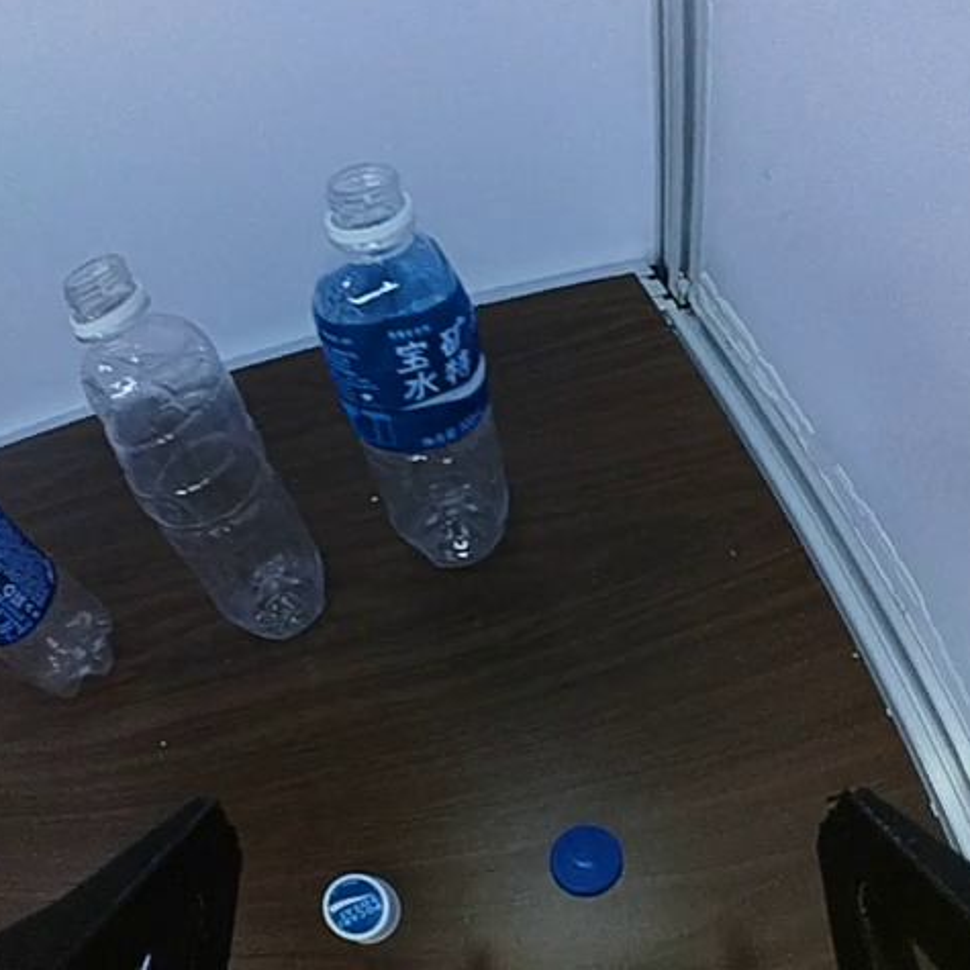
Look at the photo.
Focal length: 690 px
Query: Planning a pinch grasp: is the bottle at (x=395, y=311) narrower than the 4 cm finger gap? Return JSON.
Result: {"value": false}
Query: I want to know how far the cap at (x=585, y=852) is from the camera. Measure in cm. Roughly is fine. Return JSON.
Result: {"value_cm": 25}
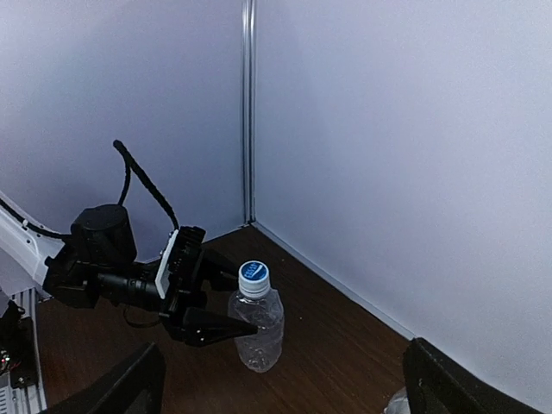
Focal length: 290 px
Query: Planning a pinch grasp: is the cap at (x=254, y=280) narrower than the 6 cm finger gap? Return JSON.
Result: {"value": true}
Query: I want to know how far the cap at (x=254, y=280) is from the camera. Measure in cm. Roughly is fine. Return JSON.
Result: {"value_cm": 27}
